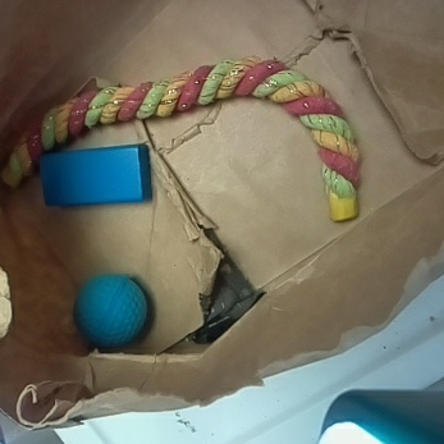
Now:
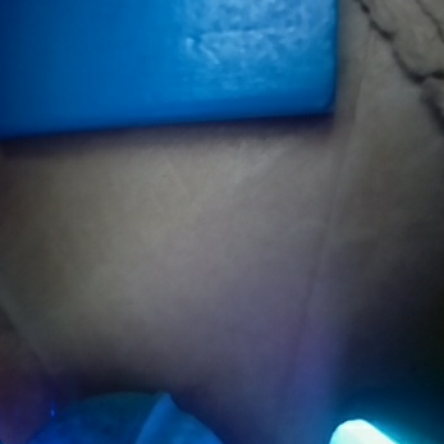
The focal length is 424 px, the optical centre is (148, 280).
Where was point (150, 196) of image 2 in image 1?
[107, 220]
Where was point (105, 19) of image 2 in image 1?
[94, 180]
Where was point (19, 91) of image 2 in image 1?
[72, 194]
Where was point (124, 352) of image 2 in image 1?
[100, 268]
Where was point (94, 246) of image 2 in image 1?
[90, 235]
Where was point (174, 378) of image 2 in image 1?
[115, 275]
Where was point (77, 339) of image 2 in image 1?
[85, 266]
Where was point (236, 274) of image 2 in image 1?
[131, 241]
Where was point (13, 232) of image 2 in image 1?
[65, 232]
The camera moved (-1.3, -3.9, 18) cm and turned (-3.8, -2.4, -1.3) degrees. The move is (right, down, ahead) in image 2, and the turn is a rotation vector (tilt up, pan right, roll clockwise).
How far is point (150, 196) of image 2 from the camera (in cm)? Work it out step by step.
Same point in image 1: (107, 220)
Lens distortion: small
Without the rotation = (107, 220) rotated by (3.8, 2.4, 1.3) degrees = (126, 191)
Disparity in x = 126 - 150 = -24 px
Pixels from centre = 126 - 148 = -22 px
Depth = (focal length · move right - pixels from centre · move ahead) / disparity = (424 · (-1.3) - (-22) · 18) / (-24) = (-551.2 - (-396)) / (-24) = -155.2 / (-24) = 6.5 cm
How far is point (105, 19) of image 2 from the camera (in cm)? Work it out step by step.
Same point in image 1: (94, 180)
Lens distortion: too large to triangulate
Estimated depth ≈ 5.3 cm
